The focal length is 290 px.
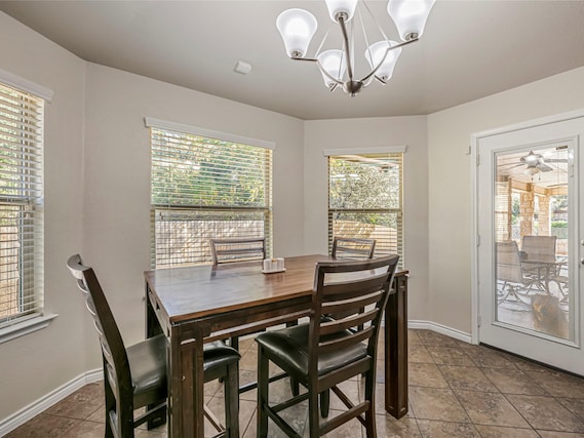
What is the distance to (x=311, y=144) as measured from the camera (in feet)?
11.6

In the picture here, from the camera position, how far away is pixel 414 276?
3317 mm

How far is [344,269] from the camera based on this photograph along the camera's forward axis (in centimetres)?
123

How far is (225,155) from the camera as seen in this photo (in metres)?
2.98

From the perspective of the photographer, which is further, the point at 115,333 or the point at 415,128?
the point at 415,128

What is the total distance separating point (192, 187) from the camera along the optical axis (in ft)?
9.16

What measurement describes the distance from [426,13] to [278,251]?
2519mm

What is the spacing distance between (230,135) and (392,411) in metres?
2.67

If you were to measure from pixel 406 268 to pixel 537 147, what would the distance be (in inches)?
66.5

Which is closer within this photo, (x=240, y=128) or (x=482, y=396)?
(x=482, y=396)

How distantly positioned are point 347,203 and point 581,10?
233 centimetres

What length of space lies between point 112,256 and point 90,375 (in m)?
0.90

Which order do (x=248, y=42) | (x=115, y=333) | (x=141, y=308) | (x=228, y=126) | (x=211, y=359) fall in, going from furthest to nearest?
(x=228, y=126)
(x=141, y=308)
(x=248, y=42)
(x=211, y=359)
(x=115, y=333)

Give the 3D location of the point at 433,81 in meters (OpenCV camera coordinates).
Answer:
(1.22, -1.18, 2.48)

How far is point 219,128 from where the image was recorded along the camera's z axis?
9.63ft

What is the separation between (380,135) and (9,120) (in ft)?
10.3

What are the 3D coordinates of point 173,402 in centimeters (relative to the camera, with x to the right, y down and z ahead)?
(-42, 66, 108)

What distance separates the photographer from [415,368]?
95.7 inches

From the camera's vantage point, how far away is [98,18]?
71.5 inches

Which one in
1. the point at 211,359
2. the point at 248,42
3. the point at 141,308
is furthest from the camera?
the point at 141,308

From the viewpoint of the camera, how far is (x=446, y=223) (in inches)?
123

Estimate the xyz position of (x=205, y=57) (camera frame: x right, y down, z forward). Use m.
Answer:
(-0.64, -1.20, 2.22)

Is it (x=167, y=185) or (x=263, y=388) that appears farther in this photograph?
(x=167, y=185)
